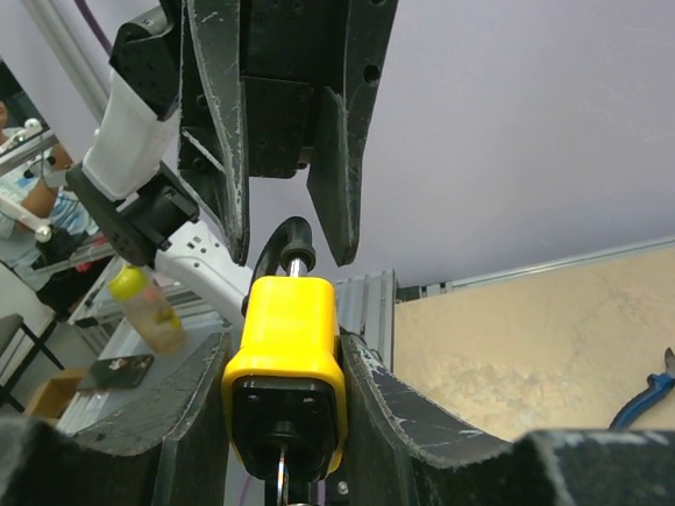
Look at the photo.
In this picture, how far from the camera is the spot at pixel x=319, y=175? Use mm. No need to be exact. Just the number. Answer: 228
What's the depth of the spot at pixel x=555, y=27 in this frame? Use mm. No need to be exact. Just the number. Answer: 611
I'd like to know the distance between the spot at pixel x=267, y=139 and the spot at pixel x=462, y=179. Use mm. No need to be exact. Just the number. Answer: 539
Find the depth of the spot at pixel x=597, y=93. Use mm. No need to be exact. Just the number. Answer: 650
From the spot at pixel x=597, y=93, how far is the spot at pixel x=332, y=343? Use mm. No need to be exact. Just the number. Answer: 655
